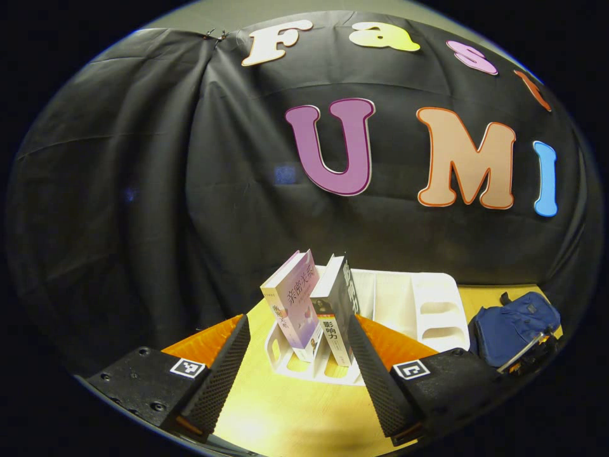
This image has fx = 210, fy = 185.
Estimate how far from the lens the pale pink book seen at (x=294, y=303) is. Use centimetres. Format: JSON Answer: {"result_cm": 32.6}
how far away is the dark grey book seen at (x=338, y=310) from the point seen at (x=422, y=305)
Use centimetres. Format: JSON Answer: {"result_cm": 17.3}
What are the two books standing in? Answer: The two books are standing in a white plastic-looking rack on the table.
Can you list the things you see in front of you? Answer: I see two books, a white rack, a blue bag, a yellowish table, a black curtain with colourful letters on it, and the gripper's two black and orange fingers.
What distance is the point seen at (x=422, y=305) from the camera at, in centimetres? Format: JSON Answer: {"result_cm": 31.4}
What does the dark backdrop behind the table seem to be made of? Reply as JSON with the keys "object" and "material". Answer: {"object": "dark backdrop", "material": "fabric"}
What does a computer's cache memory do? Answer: It keeps recently or often used data close to the processor so that it can be reached faster.
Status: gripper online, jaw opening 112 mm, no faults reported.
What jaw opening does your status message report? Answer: 112 mm
